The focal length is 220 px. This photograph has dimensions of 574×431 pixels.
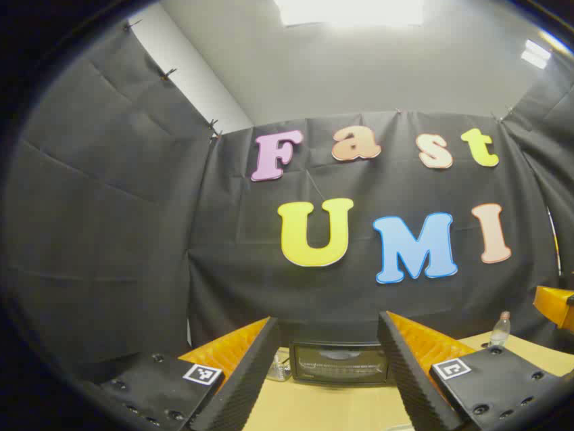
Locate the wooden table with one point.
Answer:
[321, 413]

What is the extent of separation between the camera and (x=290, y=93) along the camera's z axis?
7.518 ft

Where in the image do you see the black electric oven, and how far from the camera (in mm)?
(338,363), 477 mm

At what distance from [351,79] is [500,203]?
2118 mm

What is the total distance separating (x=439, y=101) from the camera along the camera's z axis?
5.810 ft

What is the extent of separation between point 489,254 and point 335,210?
2.615 ft

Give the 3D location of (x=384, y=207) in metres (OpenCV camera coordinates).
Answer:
(0.440, -0.044, 0.909)

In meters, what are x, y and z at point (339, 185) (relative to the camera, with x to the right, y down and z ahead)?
(0.249, -0.169, 1.015)

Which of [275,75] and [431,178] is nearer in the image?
[431,178]

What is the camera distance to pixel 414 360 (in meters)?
0.067

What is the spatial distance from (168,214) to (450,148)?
155.8 cm

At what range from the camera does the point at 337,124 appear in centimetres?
117.6

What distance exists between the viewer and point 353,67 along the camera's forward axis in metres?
1.767

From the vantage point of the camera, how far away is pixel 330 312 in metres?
0.822

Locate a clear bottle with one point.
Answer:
(499, 328)

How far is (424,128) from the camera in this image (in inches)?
39.14

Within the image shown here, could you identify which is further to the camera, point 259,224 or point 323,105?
point 323,105

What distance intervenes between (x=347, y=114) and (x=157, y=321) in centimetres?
163.1

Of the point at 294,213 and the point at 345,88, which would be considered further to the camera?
the point at 345,88

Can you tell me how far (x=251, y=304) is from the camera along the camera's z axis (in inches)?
36.72
